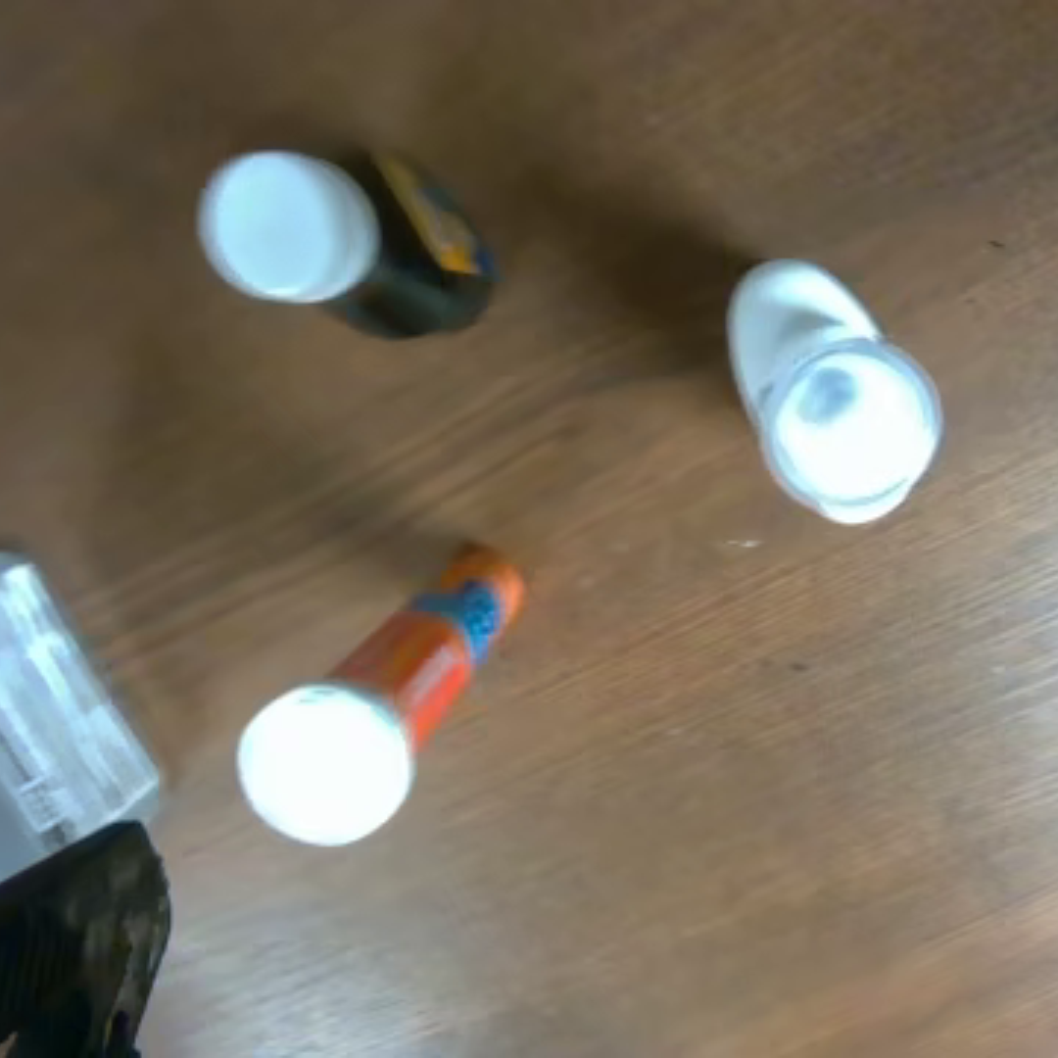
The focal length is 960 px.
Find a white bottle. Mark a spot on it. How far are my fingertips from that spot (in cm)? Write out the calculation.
Where the fingertips would meet: pixel (618, 876), depth ≈ 9.5 cm
White bottle: pixel (836, 386), depth ≈ 16.4 cm
Forward = object depth - fingertip depth = 16.4 - 9.5 = 6.9 cm
Right of the fingertips ≈ 3.7 cm
Down from the fingertips ≈ -5.9 cm
Total distance = sqrt(forward^2 + right^2 + down^2) = sqrt(6.9^2 + 3.7^2 + (-5.9)^2) = 9.8 cm
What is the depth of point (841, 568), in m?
0.314
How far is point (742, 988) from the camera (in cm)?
35.2
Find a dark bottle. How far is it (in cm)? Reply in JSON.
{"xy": [339, 233], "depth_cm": 19.9}
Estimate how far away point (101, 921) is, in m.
0.079
